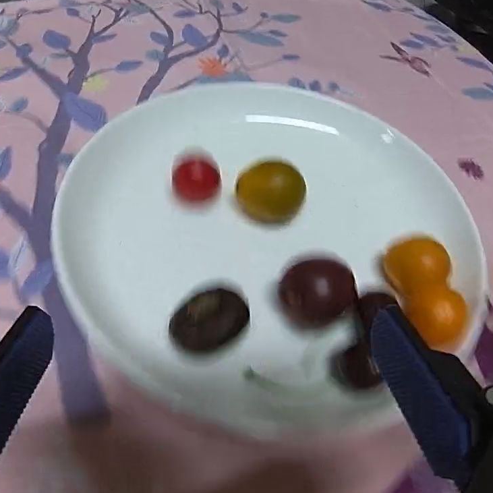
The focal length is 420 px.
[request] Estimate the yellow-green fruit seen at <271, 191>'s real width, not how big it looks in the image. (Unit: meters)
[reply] 0.041 meters
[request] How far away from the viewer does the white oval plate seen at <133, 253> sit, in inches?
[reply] 9.1 inches
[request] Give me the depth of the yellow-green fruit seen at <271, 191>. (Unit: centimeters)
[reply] 23.4 centimeters
